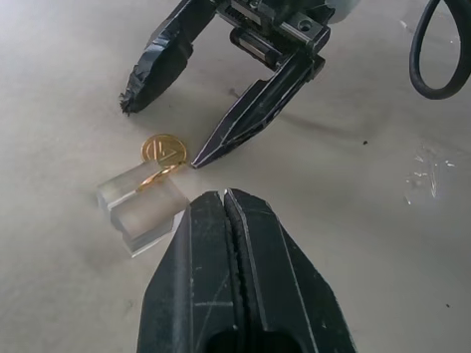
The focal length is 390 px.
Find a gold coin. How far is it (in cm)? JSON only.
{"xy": [162, 149], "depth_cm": 19.4}
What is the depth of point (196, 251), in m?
0.069
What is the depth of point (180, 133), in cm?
20.3
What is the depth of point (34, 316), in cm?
14.6
